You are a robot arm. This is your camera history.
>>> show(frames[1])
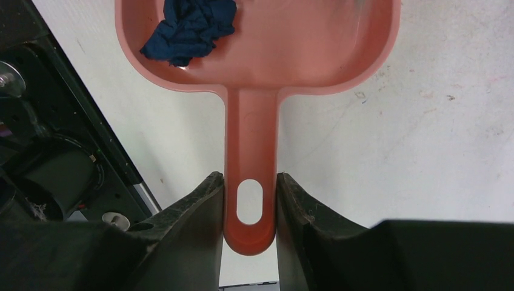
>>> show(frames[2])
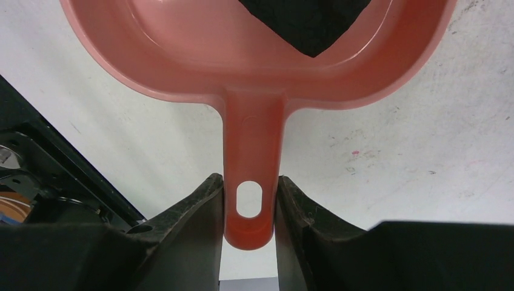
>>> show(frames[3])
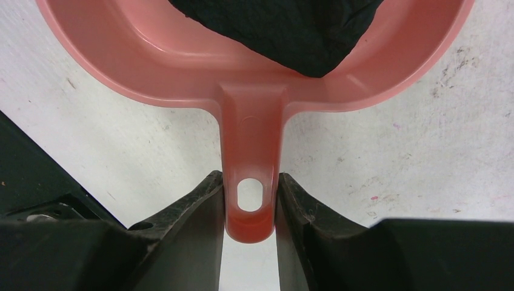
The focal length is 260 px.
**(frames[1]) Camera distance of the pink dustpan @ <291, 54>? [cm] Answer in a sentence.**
The depth is 14.6 centimetres.

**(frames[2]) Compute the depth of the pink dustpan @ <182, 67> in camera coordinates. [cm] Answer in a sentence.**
I'd estimate 12.8 centimetres.

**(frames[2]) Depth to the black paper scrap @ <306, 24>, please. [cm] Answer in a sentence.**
It's 10.4 centimetres away.

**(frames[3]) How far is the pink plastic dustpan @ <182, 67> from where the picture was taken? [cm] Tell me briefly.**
About 12.5 centimetres from the camera.

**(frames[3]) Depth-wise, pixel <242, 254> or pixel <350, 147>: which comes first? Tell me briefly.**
Pixel <350, 147>, I think.

